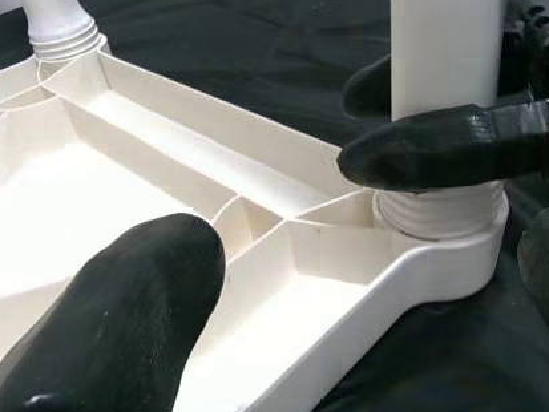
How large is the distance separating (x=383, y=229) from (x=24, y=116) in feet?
0.840

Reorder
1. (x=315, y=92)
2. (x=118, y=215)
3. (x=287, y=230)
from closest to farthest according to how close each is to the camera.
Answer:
(x=287, y=230), (x=118, y=215), (x=315, y=92)

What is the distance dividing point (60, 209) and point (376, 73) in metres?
0.189

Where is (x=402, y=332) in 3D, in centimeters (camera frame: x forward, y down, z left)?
(21.9, 5.2, -5.2)

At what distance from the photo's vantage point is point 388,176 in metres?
0.185

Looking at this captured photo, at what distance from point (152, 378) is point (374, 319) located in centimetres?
13.8

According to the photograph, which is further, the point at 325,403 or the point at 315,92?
the point at 315,92

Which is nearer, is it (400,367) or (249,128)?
(400,367)

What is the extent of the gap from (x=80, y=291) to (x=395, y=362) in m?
0.163

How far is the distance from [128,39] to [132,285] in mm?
474

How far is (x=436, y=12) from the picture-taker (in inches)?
6.61

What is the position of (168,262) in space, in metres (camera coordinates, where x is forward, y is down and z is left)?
(0.083, 0.008, 0.016)

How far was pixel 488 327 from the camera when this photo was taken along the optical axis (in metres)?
0.216

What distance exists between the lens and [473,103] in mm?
179

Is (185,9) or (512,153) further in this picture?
(185,9)

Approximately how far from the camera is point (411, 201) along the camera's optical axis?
0.202 metres

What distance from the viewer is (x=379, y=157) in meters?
0.184

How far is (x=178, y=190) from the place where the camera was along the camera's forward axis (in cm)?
29.4

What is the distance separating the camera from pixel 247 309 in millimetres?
223

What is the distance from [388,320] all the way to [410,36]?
0.347ft

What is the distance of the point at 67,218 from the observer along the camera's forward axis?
0.995ft

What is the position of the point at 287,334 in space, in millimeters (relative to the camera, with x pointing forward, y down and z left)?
(215, 50, -6)

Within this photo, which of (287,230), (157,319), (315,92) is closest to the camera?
(157,319)
